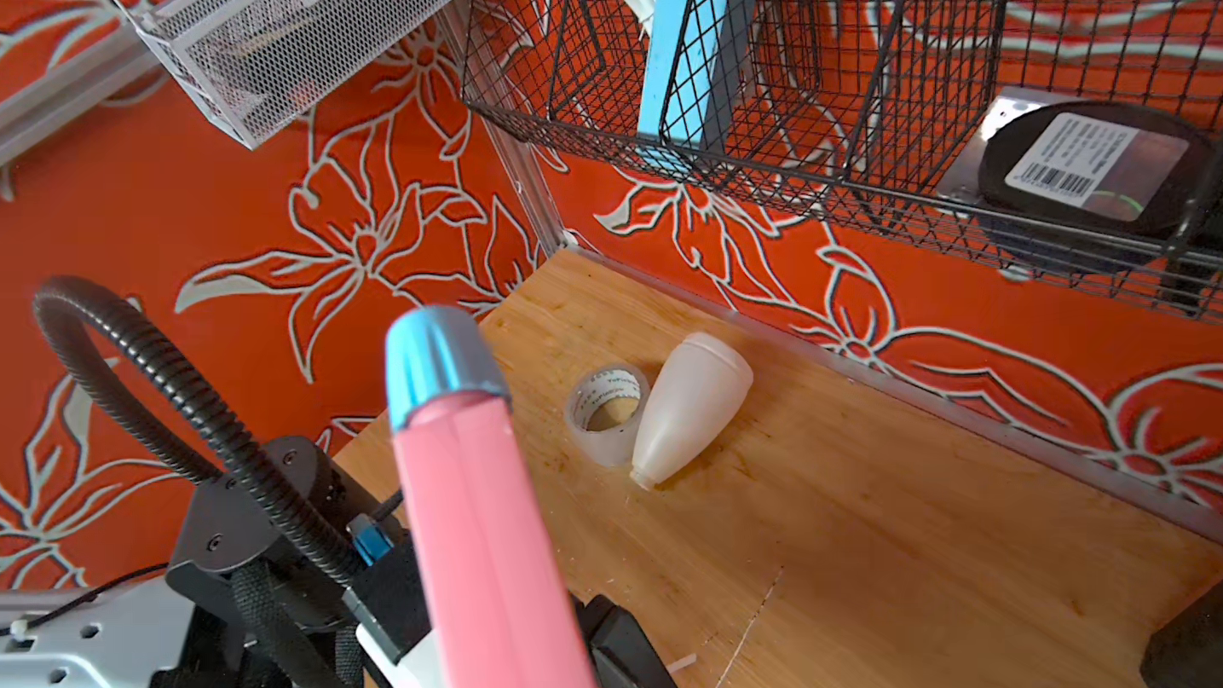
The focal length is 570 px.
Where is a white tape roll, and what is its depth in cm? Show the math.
Pixel: (614, 383)
Endpoints: (591, 458), (617, 364)
Apparent span = √((617 − 591)² + (458 − 364)²) = 98 px
True span ≈ 10.2 cm
Depth = focal length × true span ÷ apparent span = 570 × 10.2 ÷ 98 = 59.3 cm
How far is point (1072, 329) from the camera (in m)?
0.41
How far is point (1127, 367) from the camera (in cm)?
39.4
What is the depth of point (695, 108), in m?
0.33
